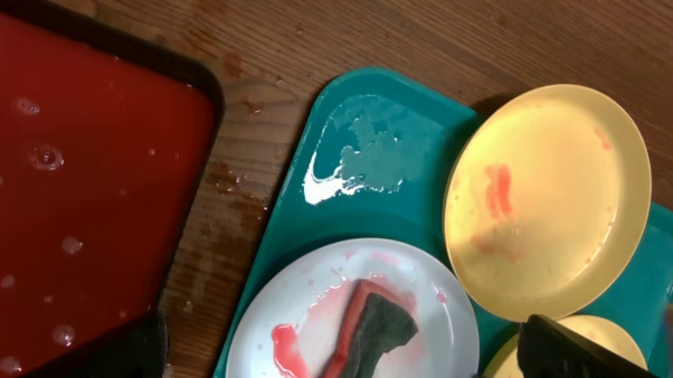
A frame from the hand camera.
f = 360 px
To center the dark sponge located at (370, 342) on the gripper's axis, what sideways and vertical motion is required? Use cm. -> Go 1.9 centimeters to the right and 12.3 centimeters down.
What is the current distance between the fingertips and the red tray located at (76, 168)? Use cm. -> Estimated at 21.0 centimeters.
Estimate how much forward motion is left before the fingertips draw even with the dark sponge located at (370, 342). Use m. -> Estimated 0.110 meters.
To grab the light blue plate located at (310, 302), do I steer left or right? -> Pretty sure it's left.
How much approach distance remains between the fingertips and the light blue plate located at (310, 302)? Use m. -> 0.132 meters ahead.
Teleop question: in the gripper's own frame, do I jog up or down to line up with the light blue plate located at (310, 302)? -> You'd move down.
